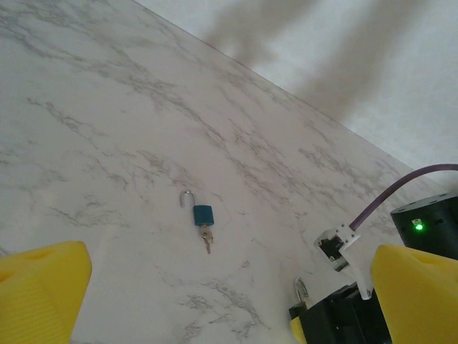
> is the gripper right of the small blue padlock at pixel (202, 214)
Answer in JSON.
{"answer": true}
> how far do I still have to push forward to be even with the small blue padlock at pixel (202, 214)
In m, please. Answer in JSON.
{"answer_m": 0.213}
